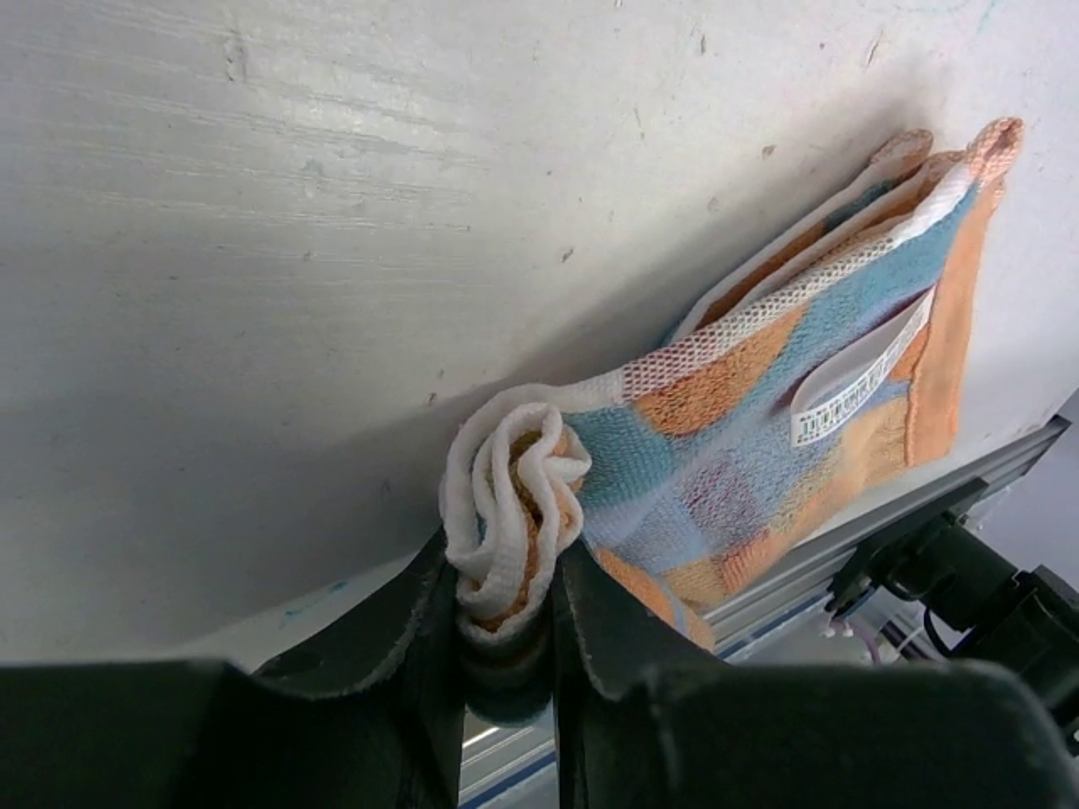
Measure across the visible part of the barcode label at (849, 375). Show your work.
Actual size ≈ 5.0 cm
Endpoints: (791, 434), (933, 292)
Apparent size = √((933 - 791)² + (434 - 292)²) = 201 px
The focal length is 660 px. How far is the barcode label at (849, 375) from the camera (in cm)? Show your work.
Depth = focal length · actual size / apparent size = 660 · 5.0 / 201 = 16.4 cm
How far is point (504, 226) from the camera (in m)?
0.106
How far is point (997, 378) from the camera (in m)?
0.374
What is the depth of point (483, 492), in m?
0.116
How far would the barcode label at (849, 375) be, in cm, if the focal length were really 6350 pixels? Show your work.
Depth = focal length · actual size / apparent size = 6350 · 5.0 / 201 = 158.0 cm
